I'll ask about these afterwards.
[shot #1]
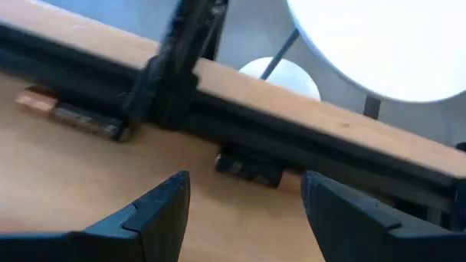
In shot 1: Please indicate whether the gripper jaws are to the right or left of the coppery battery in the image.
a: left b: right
b: right
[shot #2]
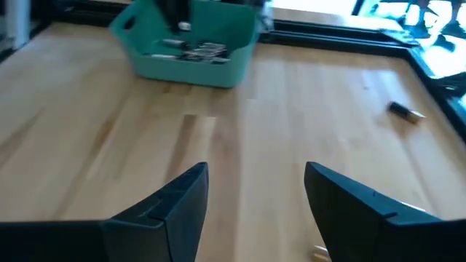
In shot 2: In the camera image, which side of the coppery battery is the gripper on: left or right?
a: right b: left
b: left
